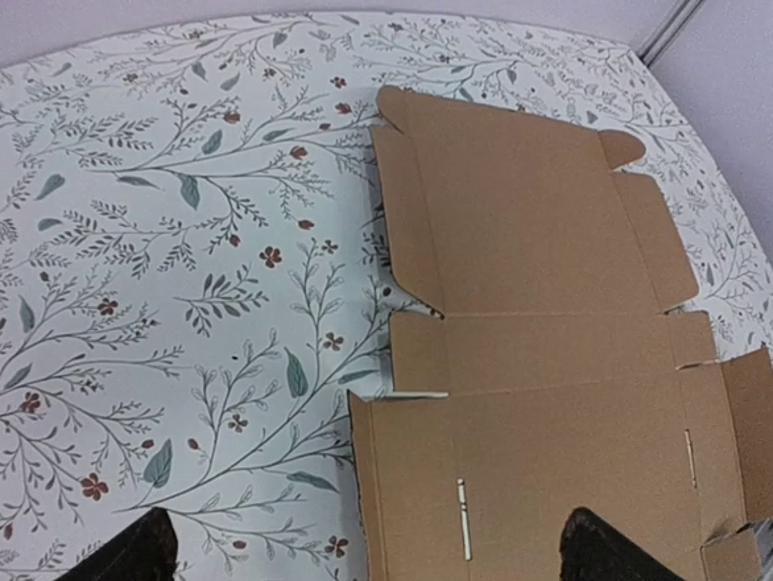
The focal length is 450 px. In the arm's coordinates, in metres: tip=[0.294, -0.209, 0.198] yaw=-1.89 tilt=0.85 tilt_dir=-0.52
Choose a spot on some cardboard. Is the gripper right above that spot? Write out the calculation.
Cardboard: pixel (592, 399)
Where the gripper would land: (300, 505)
Gap right in the image ≈ 0.237 m
Gap up in the image ≈ 0.075 m
Image right, in the arm's axes = (cos(yaw), sin(yaw)) = (cos(-1.89), sin(-1.89)) = (-0.314, -0.949)
Image up, in the arm's axes = (-sin(yaw), cos(yaw)) = (0.949, -0.314)
Move = gap right × image right + gap up × image up = 0.237 × (-0.314, -0.949) + 0.075 × (0.949, -0.314) = (-0.003, -0.248) m
New position = tip + move = (0.294, -0.209) + (-0.003, -0.248) = (0.291, -0.457) m
Length of the move = √((-0.003)² + (-0.248)²) = 0.248 m
Lined up (within 0.02 m)? 0.248 ≥ 0.02, so no
